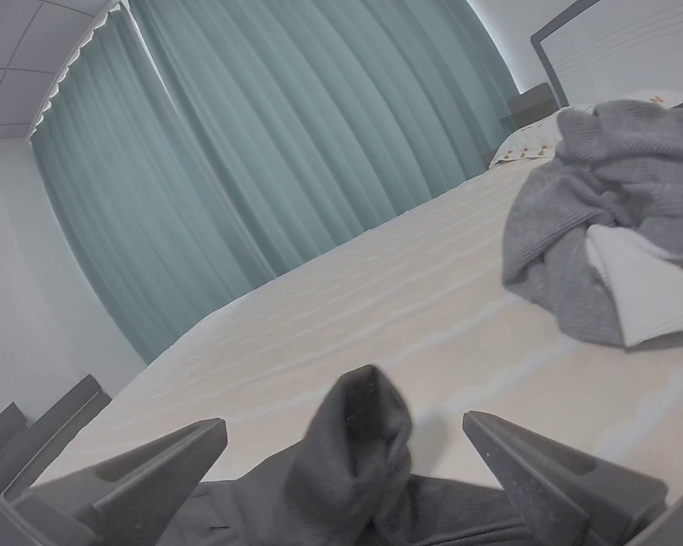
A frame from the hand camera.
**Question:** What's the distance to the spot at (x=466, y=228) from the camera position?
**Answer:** ~0.444 m.

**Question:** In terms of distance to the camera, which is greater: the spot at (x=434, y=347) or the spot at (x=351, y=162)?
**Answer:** The spot at (x=351, y=162).

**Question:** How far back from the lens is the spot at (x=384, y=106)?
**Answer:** ~1.170 m.

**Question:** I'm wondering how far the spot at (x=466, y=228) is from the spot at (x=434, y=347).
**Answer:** ~0.313 m.

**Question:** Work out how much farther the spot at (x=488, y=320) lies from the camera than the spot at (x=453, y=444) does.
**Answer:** ~0.082 m.

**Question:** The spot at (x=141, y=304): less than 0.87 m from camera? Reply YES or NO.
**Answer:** NO.

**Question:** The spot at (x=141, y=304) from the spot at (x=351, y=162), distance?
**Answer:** ~1.857 m.

